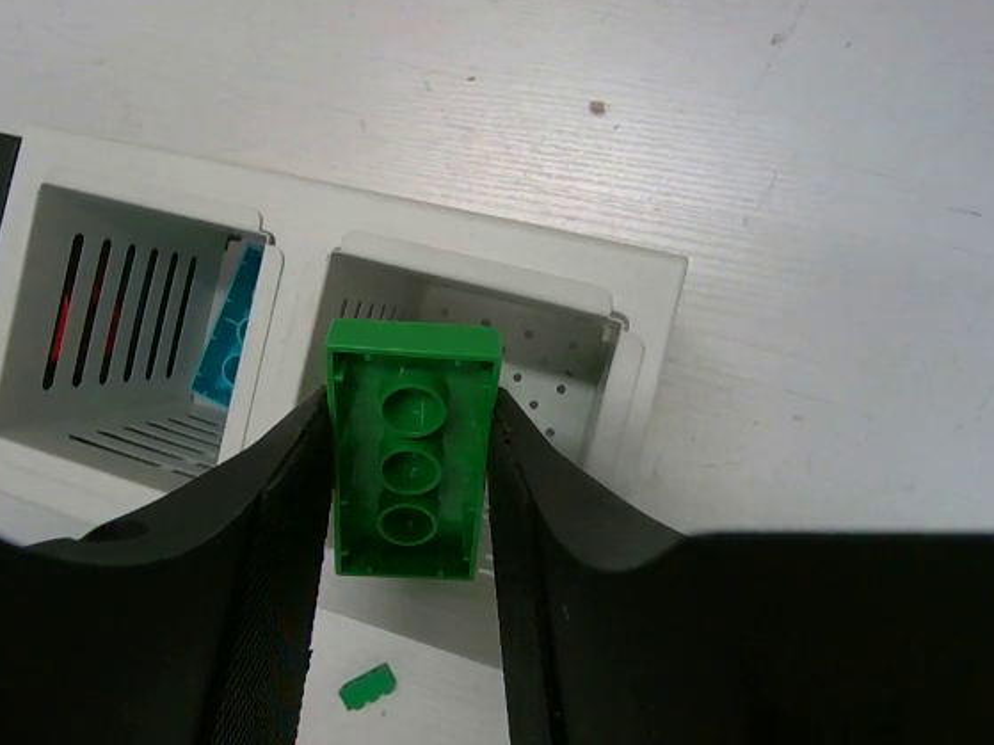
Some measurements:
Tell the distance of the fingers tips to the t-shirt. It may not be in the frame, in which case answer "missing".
missing
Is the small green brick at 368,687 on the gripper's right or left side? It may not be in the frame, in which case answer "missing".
left
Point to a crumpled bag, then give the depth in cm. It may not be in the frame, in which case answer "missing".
missing
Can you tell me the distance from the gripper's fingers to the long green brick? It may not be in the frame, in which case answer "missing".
1.7 cm
